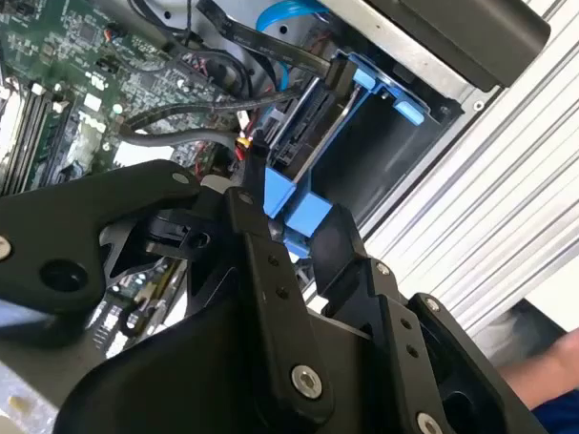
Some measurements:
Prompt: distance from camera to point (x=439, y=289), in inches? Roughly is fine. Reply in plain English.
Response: From the lens, point (x=439, y=289) is about 18 inches away.

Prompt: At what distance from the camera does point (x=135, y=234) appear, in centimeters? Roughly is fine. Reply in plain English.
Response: Point (x=135, y=234) sits 10 centimeters from the camera.

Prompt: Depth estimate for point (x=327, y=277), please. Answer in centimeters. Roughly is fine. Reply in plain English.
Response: Point (x=327, y=277) has a depth from the camera of 14 centimeters.

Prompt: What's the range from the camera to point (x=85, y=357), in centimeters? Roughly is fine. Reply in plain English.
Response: In camera coordinates, point (x=85, y=357) has a depth of 7 centimeters.

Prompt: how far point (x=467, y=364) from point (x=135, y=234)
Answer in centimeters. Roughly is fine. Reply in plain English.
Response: Straight-line distance, point (x=467, y=364) to point (x=135, y=234): 10 centimeters.

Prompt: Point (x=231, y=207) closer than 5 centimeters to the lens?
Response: no

